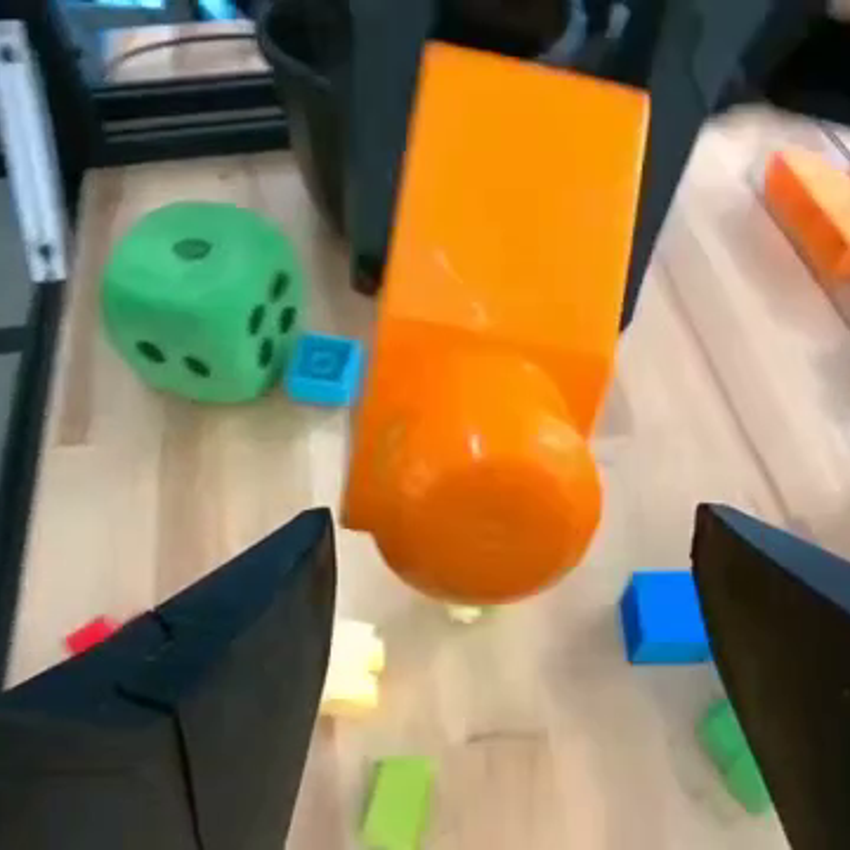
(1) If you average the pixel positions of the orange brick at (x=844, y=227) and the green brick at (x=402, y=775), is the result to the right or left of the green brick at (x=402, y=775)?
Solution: right
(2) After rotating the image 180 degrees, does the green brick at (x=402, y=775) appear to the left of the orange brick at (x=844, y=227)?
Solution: no
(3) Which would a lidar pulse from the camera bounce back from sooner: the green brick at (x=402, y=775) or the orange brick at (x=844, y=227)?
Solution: the green brick
